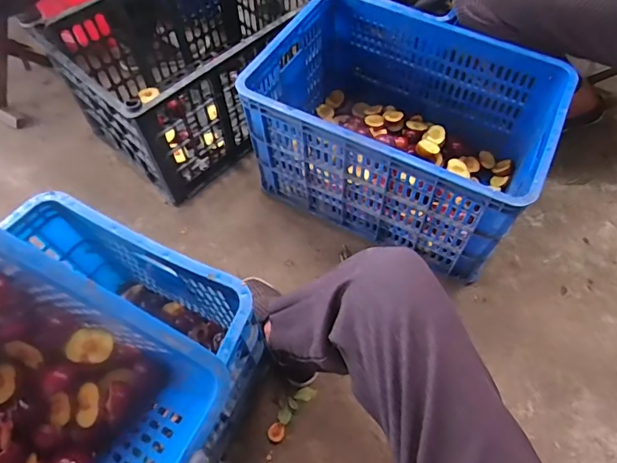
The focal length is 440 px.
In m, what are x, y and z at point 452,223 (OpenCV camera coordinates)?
(0.261, -0.015, 0.771)

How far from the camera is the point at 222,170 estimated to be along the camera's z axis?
3.518ft

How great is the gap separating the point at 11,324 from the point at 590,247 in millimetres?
1024

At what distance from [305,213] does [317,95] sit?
12.38 inches

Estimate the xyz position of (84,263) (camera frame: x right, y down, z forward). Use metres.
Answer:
(-0.385, 0.054, 0.802)

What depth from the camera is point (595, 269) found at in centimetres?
88.9

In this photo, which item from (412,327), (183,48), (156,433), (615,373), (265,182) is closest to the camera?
(412,327)

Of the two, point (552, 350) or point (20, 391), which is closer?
point (20, 391)

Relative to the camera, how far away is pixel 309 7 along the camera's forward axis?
88.2 centimetres

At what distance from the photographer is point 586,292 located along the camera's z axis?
868mm

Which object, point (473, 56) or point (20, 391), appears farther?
point (473, 56)

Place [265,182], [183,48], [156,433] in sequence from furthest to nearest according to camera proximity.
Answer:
1. [183,48]
2. [265,182]
3. [156,433]

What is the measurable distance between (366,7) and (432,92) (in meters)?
0.238

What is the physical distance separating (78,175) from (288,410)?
73.5cm

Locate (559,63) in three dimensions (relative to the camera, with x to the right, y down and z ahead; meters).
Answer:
(0.471, -0.315, 0.773)

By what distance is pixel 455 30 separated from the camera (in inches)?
33.17

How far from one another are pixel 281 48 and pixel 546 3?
0.502 m

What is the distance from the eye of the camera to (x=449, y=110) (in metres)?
0.999

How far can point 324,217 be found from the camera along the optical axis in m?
0.981

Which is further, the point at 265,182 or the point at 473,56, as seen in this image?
the point at 265,182

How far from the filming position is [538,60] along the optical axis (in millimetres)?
783

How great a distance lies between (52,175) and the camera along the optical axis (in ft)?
3.504

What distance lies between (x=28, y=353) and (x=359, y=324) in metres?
0.396
